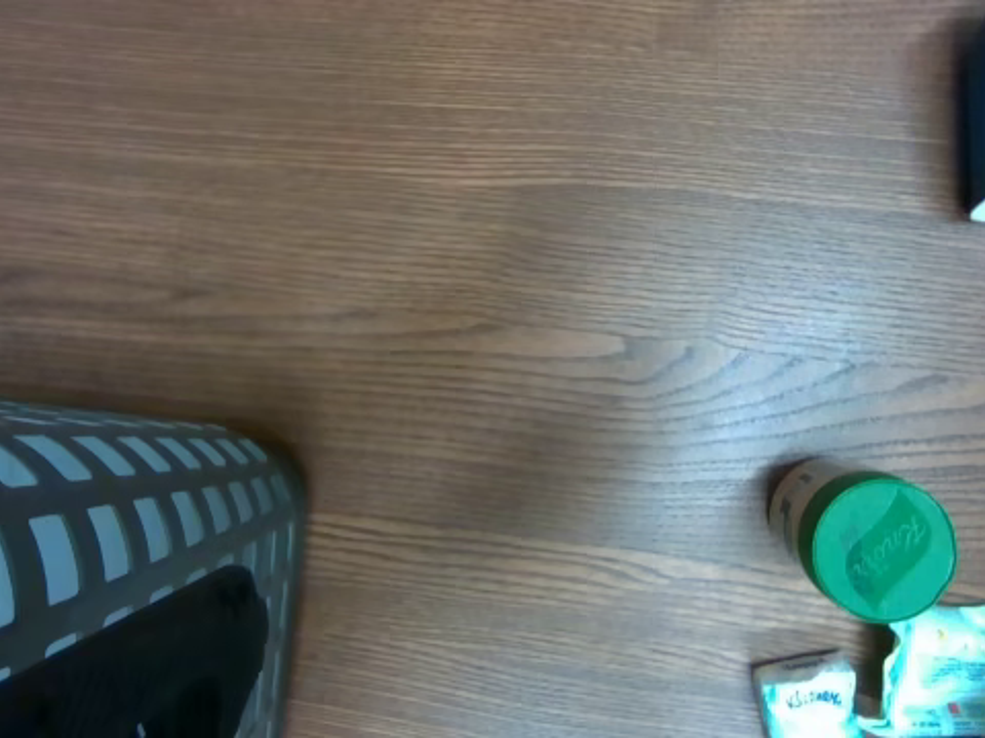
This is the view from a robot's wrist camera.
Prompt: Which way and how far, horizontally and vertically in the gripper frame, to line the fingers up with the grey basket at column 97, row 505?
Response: Shift 14.9 cm to the left and 5.3 cm down.

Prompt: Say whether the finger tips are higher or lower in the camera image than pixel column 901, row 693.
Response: The finger tips are higher in the camera image.

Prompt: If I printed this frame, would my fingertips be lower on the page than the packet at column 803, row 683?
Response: No.

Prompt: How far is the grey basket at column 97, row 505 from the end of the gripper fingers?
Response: It's 18.2 cm.

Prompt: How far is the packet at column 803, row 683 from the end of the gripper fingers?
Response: It's 31.2 cm.

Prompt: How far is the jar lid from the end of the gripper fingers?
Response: It's 24.5 cm.

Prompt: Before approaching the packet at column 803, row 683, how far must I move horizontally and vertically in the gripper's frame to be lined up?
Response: To center the packet at column 803, row 683 on the tool axis, the gripper moves 11.5 cm to the right and 23.3 cm down.

